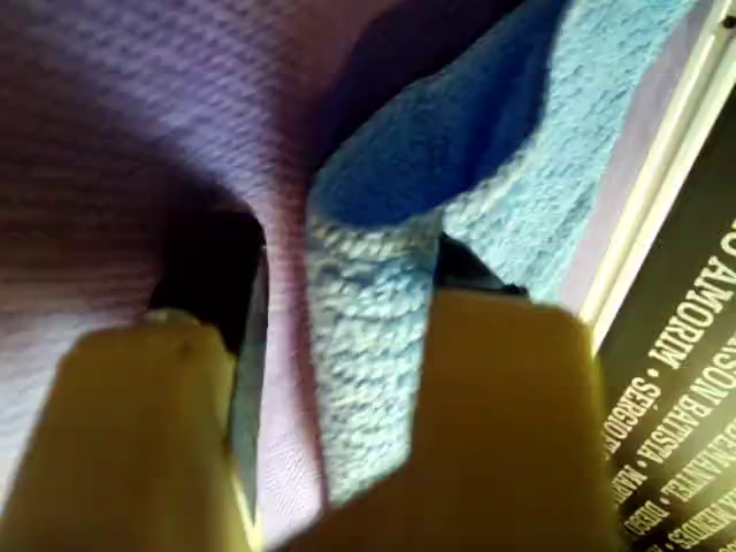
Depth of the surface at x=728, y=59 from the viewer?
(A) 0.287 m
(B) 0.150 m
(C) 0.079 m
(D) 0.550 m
(A)
